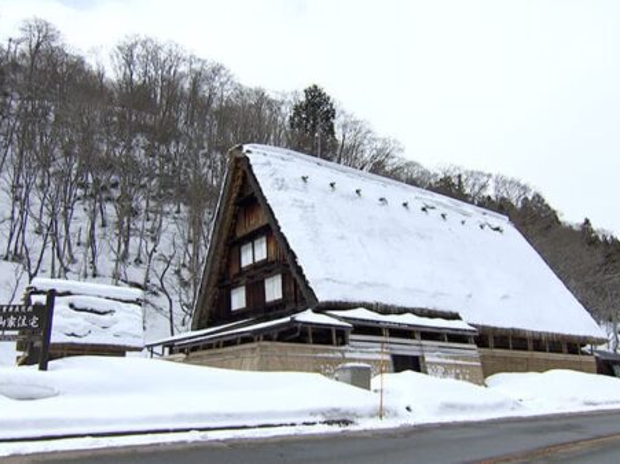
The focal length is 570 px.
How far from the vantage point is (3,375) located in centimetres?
914

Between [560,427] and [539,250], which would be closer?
[560,427]

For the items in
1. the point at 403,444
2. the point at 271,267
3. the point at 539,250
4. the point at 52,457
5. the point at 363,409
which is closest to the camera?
the point at 52,457

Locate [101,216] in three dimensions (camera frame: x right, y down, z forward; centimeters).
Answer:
(-1486, -112, 4126)

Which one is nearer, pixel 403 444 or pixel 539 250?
pixel 403 444

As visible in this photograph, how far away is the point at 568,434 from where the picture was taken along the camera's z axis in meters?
10.9

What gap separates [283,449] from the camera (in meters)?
8.07

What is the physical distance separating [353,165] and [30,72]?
24242 millimetres

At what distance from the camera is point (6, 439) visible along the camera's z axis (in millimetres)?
7624

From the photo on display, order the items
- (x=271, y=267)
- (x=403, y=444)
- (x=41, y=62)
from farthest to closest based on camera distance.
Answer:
(x=41, y=62) → (x=271, y=267) → (x=403, y=444)

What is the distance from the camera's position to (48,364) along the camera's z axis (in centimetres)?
1079

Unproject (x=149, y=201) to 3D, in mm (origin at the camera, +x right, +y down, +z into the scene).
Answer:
(-11395, -2193, 41022)

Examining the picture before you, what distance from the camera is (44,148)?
35159 mm

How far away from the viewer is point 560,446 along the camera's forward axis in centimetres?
894

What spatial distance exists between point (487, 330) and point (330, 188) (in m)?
9.39

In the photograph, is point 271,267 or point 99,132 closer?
point 271,267

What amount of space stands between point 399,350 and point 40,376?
1381 cm

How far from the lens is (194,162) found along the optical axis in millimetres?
38876

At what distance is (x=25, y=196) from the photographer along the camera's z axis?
34.5 meters

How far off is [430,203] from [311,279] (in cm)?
1366

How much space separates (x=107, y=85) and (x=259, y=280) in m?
25.4

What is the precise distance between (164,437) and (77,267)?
29663 millimetres

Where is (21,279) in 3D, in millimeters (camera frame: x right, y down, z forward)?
(-16364, 2691, 32978)
